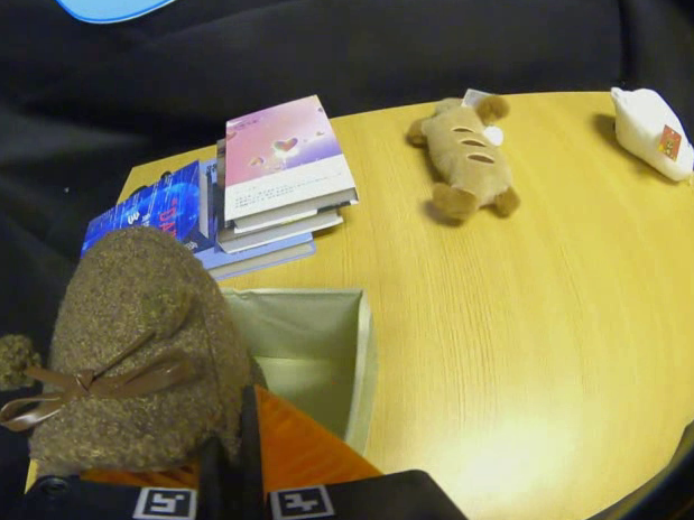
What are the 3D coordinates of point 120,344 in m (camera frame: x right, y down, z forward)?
(-0.074, 0.035, 0.104)

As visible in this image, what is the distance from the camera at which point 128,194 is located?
67.6 centimetres

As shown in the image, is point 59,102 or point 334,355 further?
point 59,102

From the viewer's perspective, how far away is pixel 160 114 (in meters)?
0.633

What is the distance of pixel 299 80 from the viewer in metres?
0.620

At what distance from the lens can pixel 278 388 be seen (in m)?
0.356

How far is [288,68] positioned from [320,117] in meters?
0.202

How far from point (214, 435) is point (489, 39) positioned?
0.817m

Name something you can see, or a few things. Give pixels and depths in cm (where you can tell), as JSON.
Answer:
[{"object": "tan plush toy", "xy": [468, 159], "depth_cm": 44.2}, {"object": "orange panel", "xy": [310, 449], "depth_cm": 9.5}, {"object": "white pouch", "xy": [651, 130]}, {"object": "storage box", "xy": [364, 355]}, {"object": "wooden table", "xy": [548, 321]}, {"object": "brown fuzzy shoe", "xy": [135, 333], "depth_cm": 11.0}]

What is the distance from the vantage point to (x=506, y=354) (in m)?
0.353

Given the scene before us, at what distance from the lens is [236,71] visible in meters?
0.579

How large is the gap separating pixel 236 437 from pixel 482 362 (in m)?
0.312

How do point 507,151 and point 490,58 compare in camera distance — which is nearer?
point 507,151

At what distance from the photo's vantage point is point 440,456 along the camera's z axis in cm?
29.9

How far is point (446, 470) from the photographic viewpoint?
0.946ft

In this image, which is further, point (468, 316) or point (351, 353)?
point (468, 316)

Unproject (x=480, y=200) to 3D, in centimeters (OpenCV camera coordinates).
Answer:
(17.1, -8.1, 43.5)

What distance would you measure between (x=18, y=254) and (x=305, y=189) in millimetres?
834
